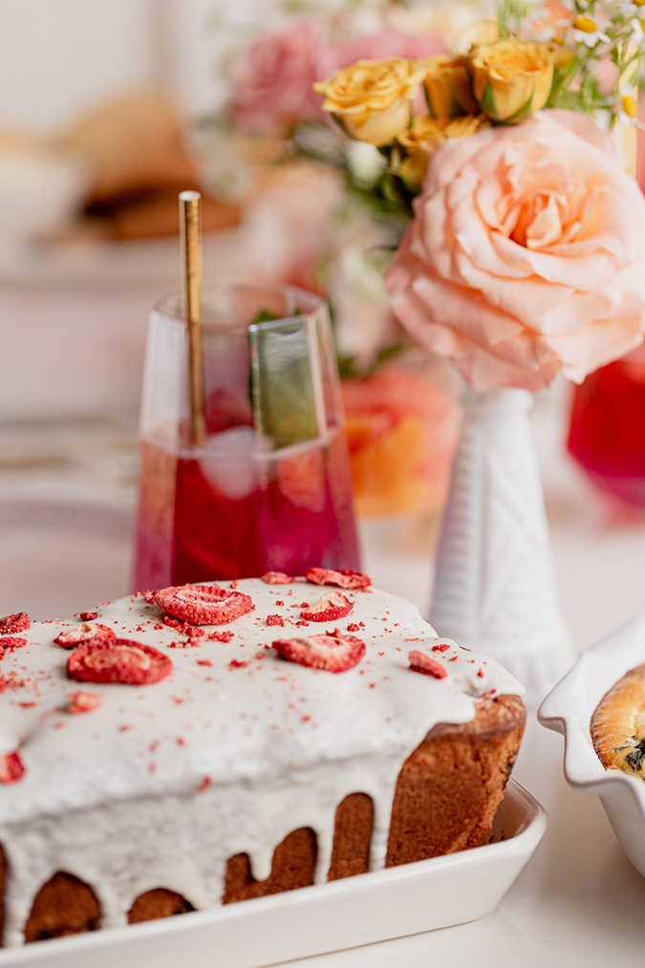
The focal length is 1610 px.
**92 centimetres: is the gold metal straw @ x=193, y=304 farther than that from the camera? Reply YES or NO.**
NO

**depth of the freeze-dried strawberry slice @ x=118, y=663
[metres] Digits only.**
0.473

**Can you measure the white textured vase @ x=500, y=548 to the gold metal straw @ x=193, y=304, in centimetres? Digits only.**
15.4

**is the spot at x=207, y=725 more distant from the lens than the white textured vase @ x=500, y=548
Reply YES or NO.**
NO

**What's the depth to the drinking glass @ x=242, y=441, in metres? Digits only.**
0.605

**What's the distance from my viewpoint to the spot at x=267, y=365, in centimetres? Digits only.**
59.6

